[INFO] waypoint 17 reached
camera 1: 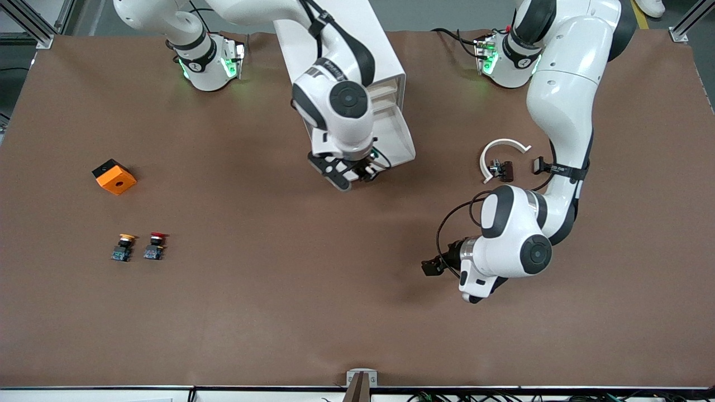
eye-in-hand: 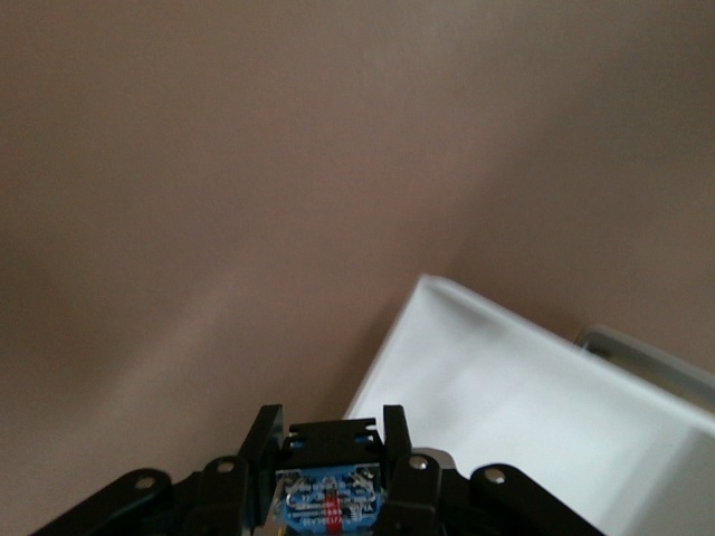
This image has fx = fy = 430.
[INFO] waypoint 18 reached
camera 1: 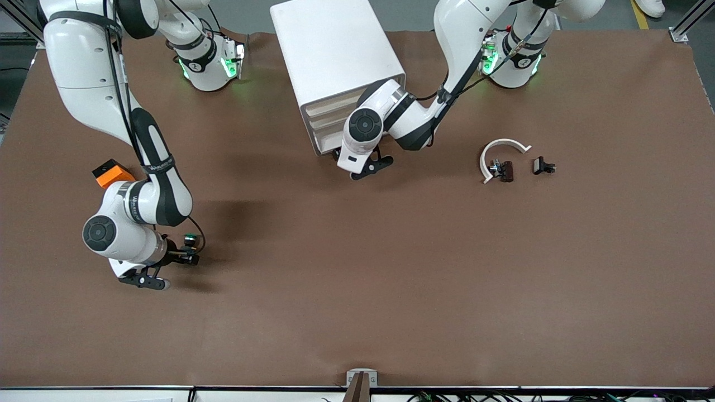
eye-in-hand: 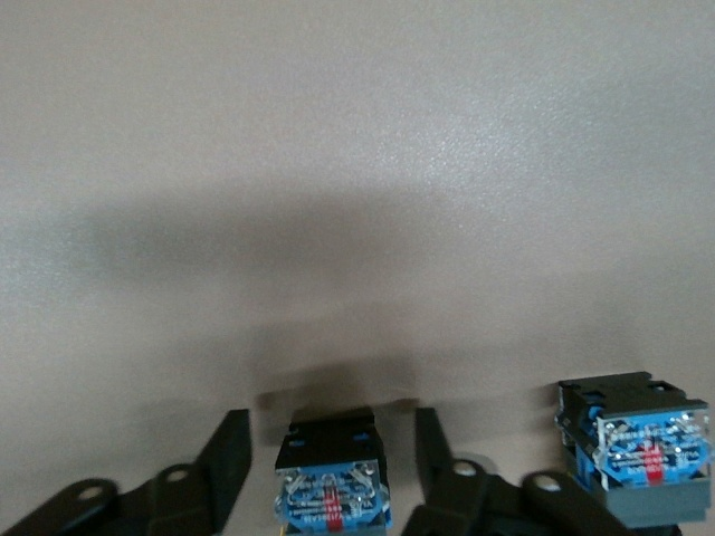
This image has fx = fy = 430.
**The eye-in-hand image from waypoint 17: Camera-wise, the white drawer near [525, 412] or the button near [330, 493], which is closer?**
the button

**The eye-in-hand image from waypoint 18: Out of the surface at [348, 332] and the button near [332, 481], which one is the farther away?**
The surface at [348, 332] is the more distant one.

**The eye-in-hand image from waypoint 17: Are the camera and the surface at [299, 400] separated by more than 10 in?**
Yep.

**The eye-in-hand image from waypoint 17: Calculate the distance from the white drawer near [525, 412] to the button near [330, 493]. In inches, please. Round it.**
9 in or so.

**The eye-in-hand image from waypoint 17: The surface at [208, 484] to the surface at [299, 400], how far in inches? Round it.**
Around 9 in.

